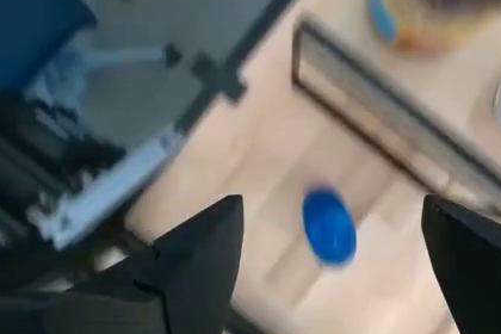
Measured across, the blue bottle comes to 4 centimetres.
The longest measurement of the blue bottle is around 7 centimetres.
